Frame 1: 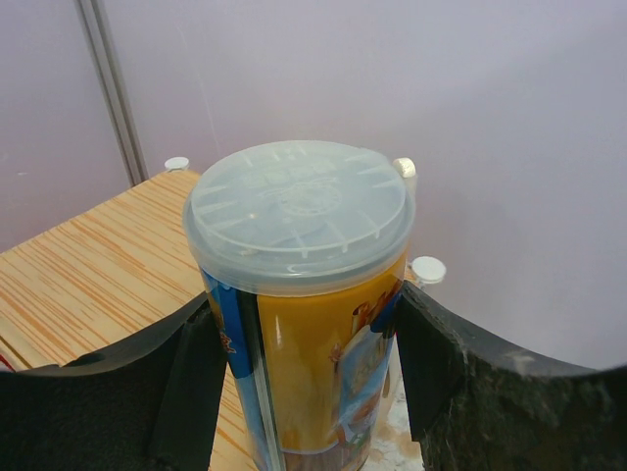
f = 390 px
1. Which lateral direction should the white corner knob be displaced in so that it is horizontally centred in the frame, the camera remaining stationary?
Left
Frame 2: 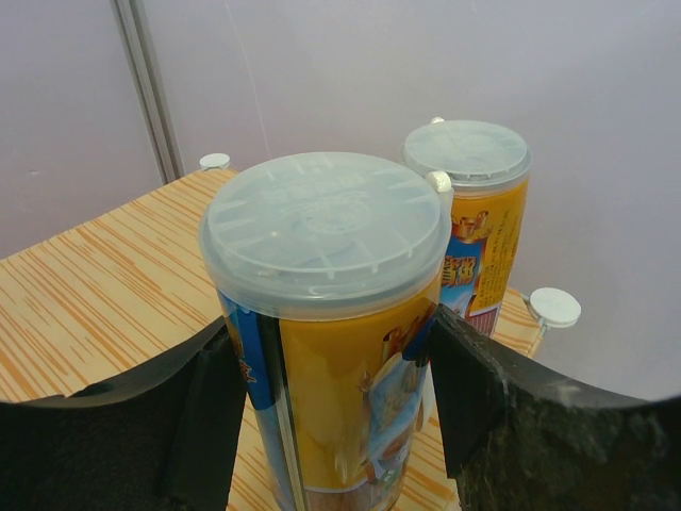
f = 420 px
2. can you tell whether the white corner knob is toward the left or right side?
Right
